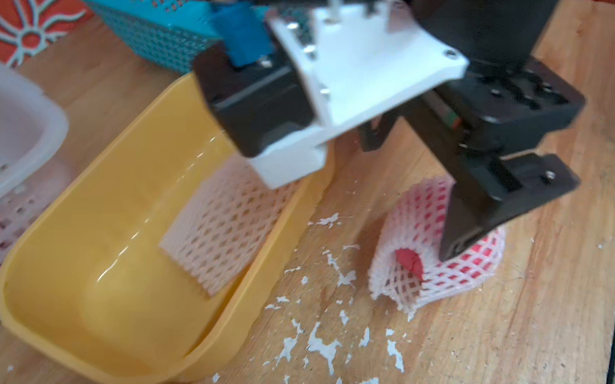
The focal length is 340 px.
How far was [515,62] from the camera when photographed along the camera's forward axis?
13.2 centimetres

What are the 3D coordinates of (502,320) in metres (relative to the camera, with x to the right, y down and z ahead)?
(0.146, 0.090, 0.229)

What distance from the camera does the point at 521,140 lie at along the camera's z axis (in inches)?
4.97

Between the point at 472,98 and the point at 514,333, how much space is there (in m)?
0.189

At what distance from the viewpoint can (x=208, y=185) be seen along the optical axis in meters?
0.294

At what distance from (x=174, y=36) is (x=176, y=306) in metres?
0.238

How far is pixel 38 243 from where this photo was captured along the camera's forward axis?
27.1 cm

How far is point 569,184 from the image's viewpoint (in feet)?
0.429

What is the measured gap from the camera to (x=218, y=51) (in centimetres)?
12.7

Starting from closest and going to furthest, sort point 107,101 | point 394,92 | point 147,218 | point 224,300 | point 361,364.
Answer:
point 394,92, point 361,364, point 224,300, point 147,218, point 107,101

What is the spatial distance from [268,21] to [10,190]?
0.209 meters

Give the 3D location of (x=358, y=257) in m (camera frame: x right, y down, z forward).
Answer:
(0.044, 0.052, 0.281)

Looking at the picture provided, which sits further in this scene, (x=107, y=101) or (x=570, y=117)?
(x=107, y=101)

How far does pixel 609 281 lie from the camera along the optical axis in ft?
0.745

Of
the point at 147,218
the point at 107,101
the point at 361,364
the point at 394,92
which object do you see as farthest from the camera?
the point at 107,101

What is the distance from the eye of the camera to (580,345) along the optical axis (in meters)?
0.209

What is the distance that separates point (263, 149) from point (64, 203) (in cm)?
21.7

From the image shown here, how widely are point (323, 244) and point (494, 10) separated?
21.1 centimetres

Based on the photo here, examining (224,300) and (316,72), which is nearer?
(316,72)

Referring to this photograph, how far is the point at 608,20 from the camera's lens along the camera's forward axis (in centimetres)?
39.5

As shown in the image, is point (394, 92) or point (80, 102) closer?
point (394, 92)

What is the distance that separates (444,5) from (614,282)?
0.250 m

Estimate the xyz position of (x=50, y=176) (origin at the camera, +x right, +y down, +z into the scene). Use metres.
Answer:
(-0.172, -0.008, 0.272)
